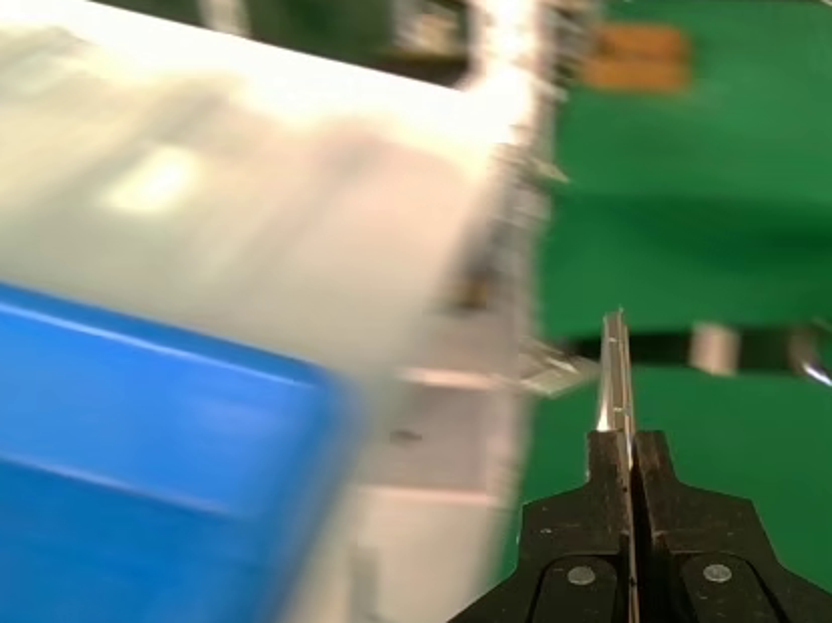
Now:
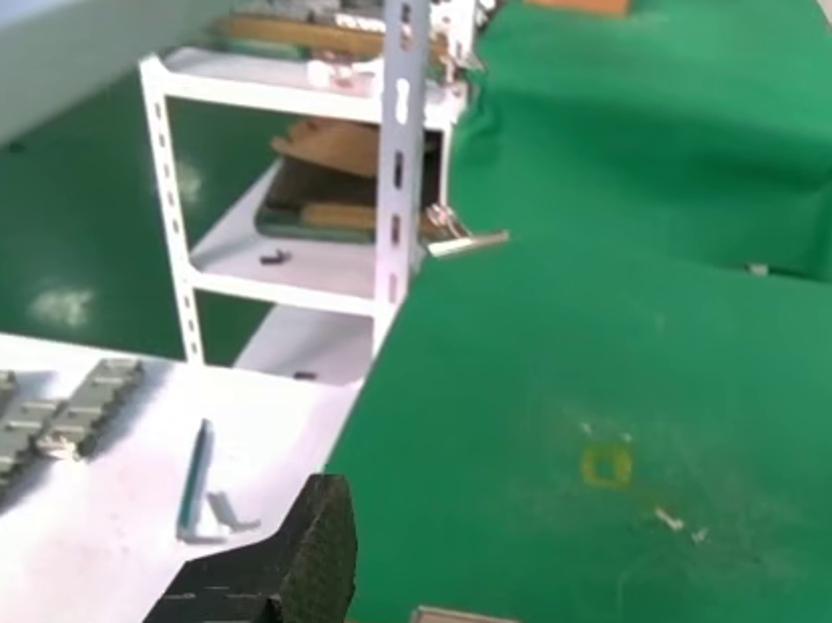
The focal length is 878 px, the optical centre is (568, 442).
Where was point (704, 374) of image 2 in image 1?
[780, 492]
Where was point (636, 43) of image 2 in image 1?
[694, 121]
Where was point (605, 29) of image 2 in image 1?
[665, 108]
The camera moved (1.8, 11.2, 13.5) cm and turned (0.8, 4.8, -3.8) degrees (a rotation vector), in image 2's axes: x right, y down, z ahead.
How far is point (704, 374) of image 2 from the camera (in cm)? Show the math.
In image 1: (780, 492)
Lens distortion: small
With the camera's turn undone = (780, 492) rotated by (-0.8, -4.8, 3.8) degrees = (700, 515)
Shift in y = 515 - 374 = 141 px
Pixels from centre = 515 - 442 = 73 px
Depth = (focal length × move down - pixels from centre × move ahead) / shift = (878 × 11.2 - 73 × 13.5) / 141 = (9833.6 - 985.5) / 141 = 8848.1 / 141 = 62.8 cm
